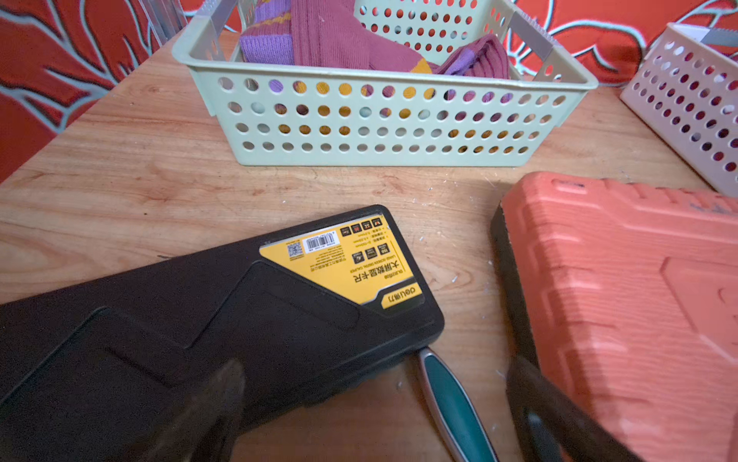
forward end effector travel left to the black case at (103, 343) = 19 mm.
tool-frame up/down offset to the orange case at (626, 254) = Up: 12 mm.
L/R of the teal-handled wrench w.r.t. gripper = Right.
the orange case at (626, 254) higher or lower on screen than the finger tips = Higher.
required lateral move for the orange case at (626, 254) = Right.
